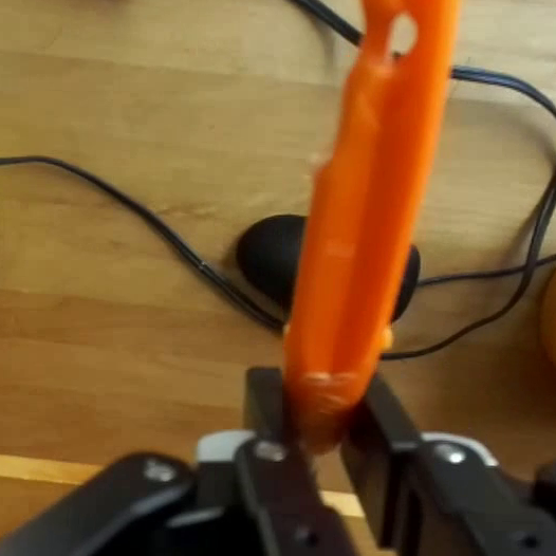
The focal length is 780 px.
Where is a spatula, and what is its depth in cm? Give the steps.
Location: (371, 188)
Edge pixels: (314, 189), (417, 211)
Span in pixels = sqrt((417 - 314)^2 + (211 - 189)^2) = 105 px
True span ≈ 1.7 cm
Distance = focal length * true span / span in pixels = 780 * 1.7 / 105 = 12.6 cm
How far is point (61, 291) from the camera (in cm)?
49.5
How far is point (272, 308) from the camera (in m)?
0.485
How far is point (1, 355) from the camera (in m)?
0.516
